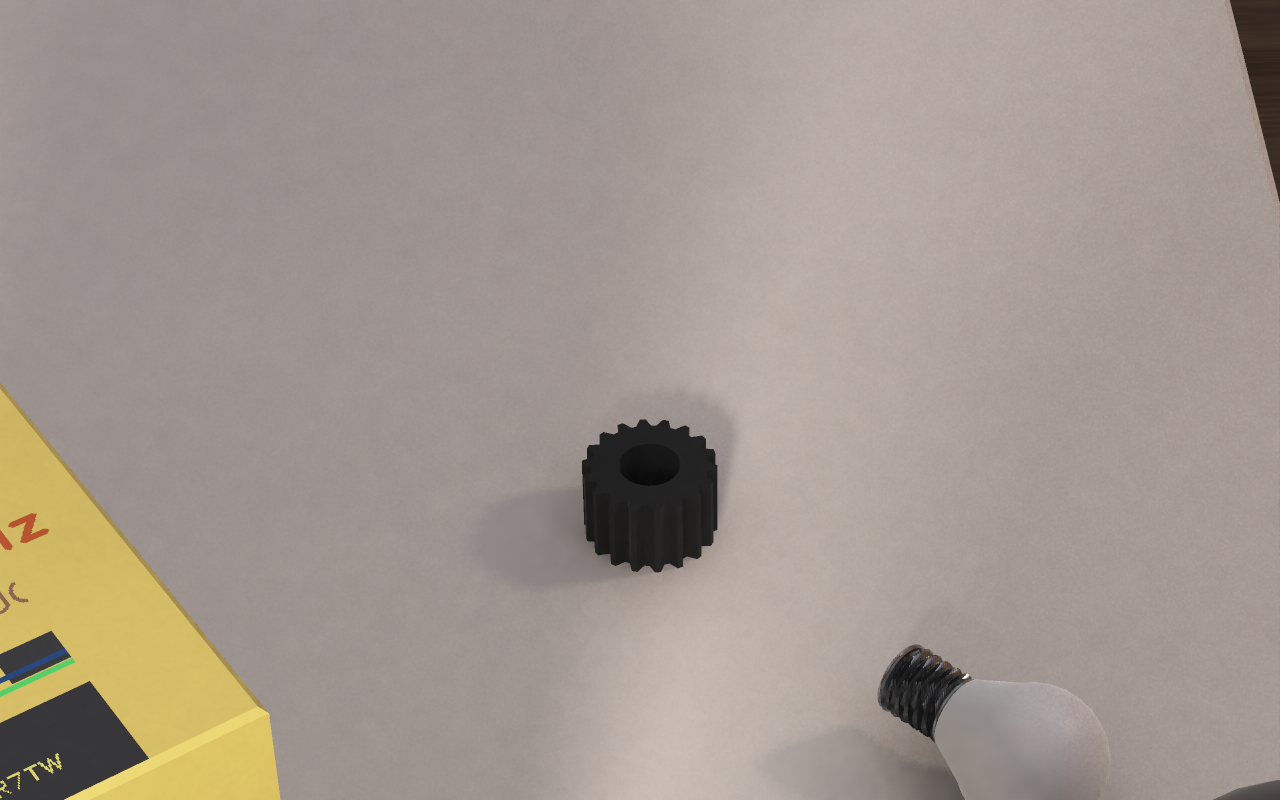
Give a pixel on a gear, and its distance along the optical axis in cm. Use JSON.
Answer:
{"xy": [650, 495], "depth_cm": 65.0}

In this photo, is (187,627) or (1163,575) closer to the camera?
(187,627)

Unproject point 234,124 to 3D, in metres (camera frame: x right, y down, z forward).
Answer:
(-0.092, -0.063, 0.768)

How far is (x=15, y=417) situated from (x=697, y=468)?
0.287m

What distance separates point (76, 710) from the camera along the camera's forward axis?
1.140ft

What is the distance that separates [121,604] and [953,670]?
0.277 m

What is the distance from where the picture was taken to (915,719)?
611 millimetres

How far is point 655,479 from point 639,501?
19 millimetres

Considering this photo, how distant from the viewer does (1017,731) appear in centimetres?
59.0

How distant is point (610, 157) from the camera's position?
2.481 ft

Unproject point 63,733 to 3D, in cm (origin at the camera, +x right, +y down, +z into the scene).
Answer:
(-5.9, 3.4, 34.5)

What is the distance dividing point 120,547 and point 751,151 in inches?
16.01

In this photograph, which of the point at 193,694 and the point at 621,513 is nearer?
the point at 193,694

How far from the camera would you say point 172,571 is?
0.661m

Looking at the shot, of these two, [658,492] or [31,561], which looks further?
[658,492]

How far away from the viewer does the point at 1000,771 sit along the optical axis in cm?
59.0

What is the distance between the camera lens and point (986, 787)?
59.2cm

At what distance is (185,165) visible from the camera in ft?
2.483
